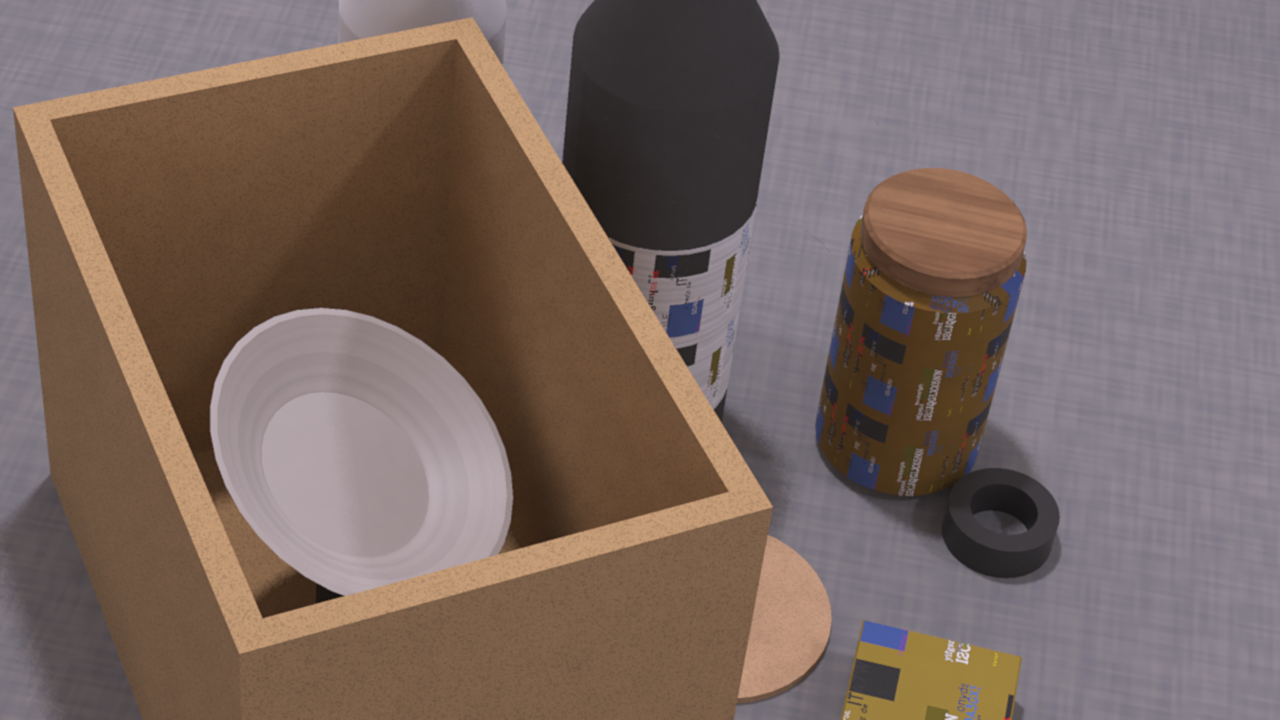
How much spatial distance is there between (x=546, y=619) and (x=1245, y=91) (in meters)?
0.726

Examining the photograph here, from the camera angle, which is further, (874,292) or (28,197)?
(874,292)

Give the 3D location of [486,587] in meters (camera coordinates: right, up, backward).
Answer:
(-0.053, -0.079, -0.919)

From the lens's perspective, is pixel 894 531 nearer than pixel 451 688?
No

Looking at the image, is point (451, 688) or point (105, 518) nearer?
point (451, 688)

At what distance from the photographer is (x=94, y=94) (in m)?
1.085

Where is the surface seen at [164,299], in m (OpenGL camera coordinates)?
(-0.210, 0.027, -1.166)

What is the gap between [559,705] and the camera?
0.987m

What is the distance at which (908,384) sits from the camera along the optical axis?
1207 millimetres

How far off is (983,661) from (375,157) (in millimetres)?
346

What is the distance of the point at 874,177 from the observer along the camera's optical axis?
1.431m

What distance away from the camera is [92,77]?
1.433 metres

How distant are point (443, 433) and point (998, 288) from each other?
0.256m

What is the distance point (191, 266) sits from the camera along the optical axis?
3.803ft

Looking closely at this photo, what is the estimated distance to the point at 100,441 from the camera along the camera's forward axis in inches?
41.90

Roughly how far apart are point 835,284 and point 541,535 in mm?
263

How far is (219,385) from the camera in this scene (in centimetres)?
107.8
